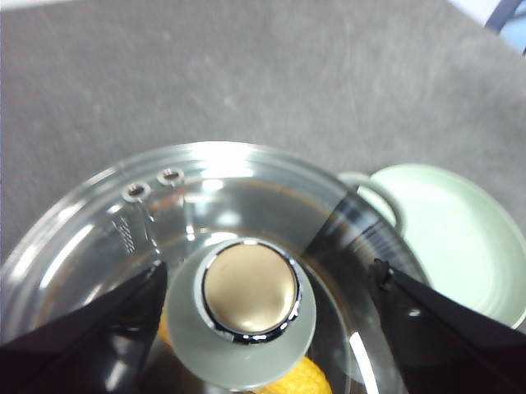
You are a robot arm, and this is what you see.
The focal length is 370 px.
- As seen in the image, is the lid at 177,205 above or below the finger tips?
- above
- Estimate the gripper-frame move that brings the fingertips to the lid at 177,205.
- 65 millimeters to the left, then 27 millimeters down, then 133 millimeters forward
